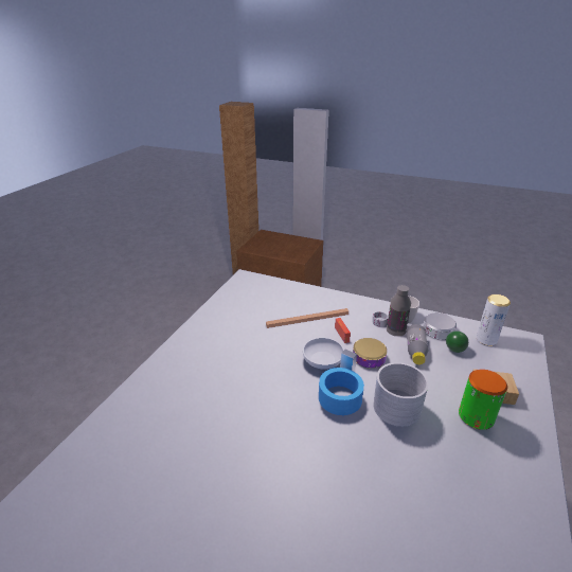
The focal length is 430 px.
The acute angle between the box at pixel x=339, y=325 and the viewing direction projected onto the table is 16°.
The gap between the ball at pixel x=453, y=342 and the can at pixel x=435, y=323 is 0.013m.
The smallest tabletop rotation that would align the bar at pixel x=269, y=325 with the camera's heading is 75°.
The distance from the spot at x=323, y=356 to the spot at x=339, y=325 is 0.111m.
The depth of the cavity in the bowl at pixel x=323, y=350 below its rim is 0.029m.
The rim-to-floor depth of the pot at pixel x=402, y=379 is 0.079m.
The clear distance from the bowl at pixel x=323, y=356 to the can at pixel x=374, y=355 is 0.025m.
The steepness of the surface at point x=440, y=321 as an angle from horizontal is 0°.
